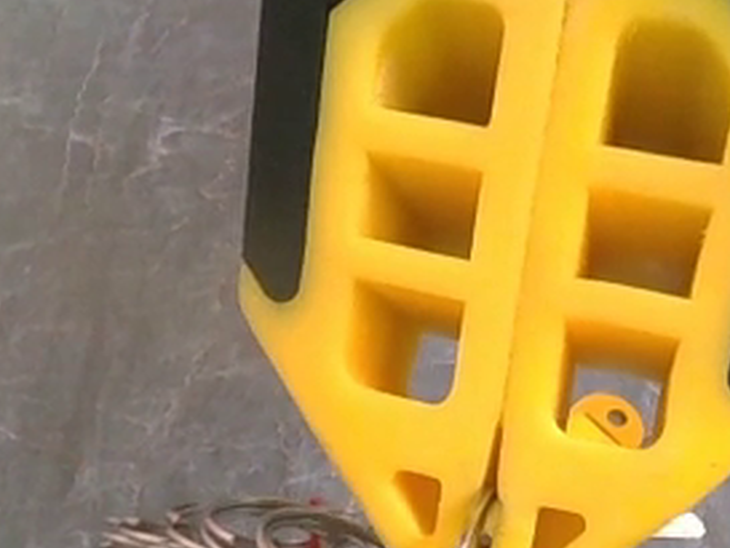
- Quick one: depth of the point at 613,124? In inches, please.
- roughly 3.6 inches
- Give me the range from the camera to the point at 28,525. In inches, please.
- roughly 11.2 inches
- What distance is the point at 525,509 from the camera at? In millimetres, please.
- roughly 92 millimetres
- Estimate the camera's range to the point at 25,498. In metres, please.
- roughly 0.289 metres
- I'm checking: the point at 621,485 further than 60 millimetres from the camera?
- yep
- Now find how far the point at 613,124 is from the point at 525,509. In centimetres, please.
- roughly 3.5 centimetres
